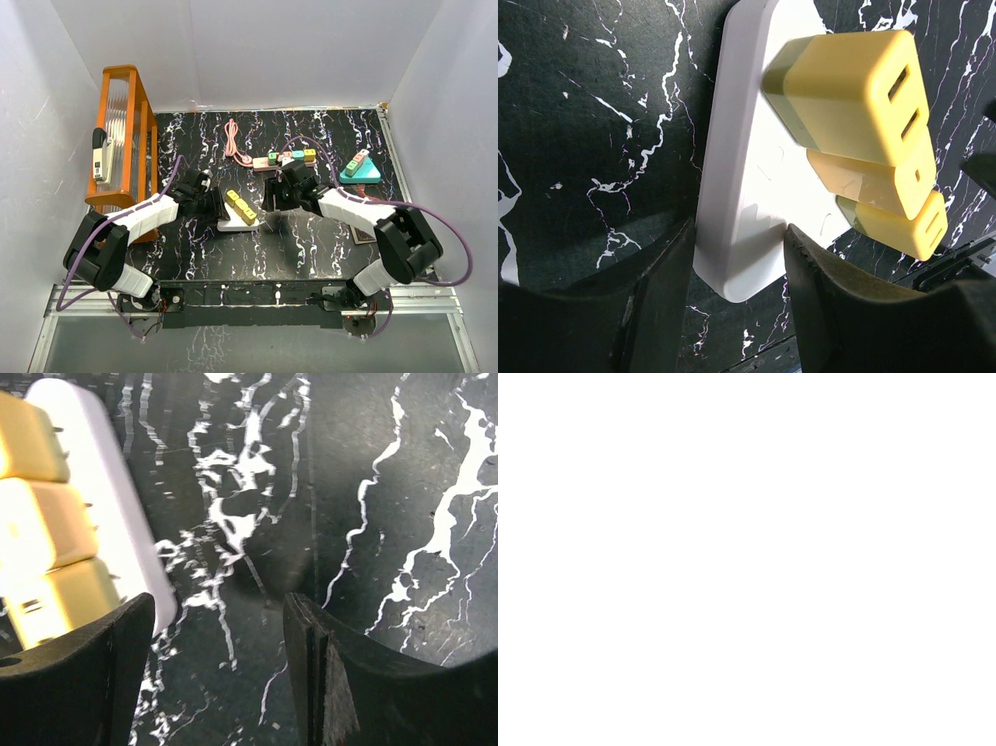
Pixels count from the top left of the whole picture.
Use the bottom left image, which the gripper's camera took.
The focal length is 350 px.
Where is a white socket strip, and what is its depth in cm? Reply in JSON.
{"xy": [116, 512], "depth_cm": 18.6}
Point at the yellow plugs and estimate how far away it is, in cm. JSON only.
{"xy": [32, 521], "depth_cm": 14.8}
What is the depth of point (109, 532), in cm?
18.7
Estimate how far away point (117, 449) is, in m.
0.205
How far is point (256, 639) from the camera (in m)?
0.205
